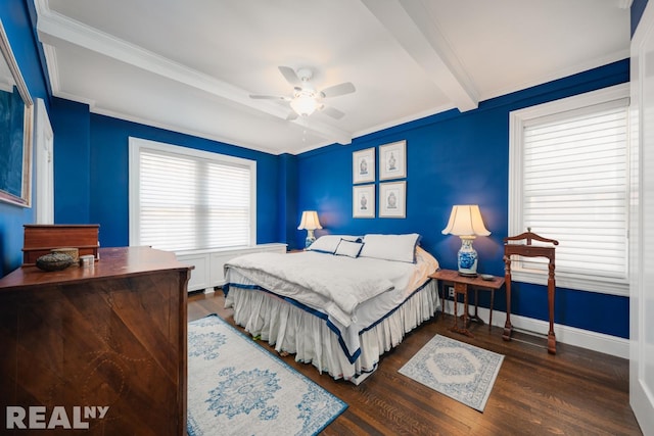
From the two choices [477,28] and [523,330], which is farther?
[523,330]

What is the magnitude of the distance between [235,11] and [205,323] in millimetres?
2986

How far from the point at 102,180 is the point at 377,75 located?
3751 mm

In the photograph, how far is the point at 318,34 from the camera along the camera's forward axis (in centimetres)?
192

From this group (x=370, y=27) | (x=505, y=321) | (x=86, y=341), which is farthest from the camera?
(x=505, y=321)

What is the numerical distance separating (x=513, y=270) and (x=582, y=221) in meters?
0.77

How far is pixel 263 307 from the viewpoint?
2.61 m

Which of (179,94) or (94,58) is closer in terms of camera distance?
(94,58)

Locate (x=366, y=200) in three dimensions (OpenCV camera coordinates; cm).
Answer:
(65, -29, 411)

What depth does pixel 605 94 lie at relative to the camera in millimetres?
2260

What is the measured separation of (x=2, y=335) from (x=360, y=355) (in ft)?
6.07

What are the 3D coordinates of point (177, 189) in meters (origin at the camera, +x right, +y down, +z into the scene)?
(-2.42, -0.46, 4.04)

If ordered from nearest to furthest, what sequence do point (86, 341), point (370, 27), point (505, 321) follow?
point (86, 341) < point (370, 27) < point (505, 321)

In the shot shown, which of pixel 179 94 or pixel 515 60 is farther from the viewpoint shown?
pixel 179 94

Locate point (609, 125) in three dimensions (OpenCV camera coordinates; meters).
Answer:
(2.61, -0.86, 2.30)

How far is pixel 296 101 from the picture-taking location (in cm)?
235

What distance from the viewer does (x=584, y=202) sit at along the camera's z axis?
2412mm

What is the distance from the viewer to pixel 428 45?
6.04 feet

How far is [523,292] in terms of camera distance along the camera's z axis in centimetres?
269

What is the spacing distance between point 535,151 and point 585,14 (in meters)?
1.23

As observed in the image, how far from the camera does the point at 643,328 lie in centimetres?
142

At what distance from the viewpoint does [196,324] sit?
9.36 feet

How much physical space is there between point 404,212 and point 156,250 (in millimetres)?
3046
